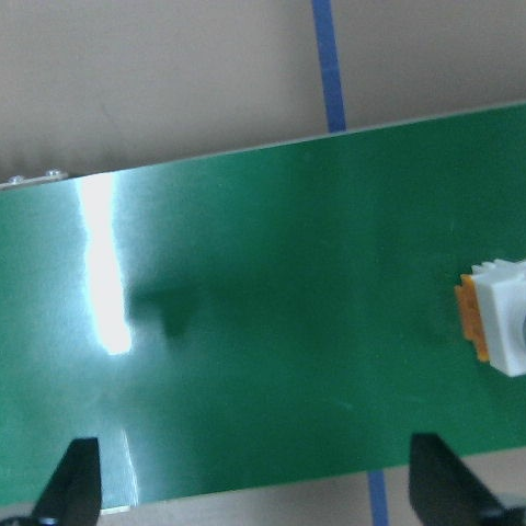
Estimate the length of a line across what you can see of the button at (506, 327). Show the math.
Physical size: about 4.8 cm
Endpoints: (506, 261), (506, 375)
Size in pixels = 375 - 261 = 114 px
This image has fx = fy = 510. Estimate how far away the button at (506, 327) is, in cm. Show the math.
Distance from the camera = focal length * physical size / size in pixels = 510 * 4.8 / 114 = 21.5 cm
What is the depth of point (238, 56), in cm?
28.4
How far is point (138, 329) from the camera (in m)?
0.230
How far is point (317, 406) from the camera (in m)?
0.236
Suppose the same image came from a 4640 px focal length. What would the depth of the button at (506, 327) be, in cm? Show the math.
Distance from the camera = focal length * physical size / size in pixels = 4640 * 4.8 / 114 = 195.4 cm
